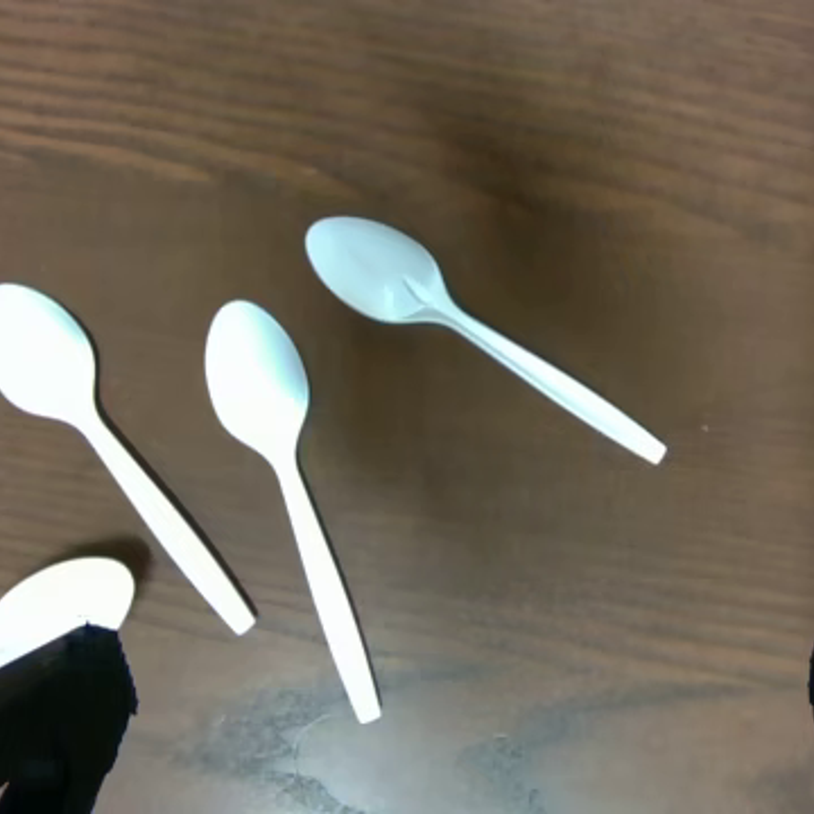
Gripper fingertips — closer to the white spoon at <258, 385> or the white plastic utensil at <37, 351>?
The white spoon
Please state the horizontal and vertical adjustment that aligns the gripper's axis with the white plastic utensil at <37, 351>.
0.165 m to the left; 0.033 m down
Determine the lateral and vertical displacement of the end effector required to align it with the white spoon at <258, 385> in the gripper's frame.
0.078 m to the left; 0.045 m down
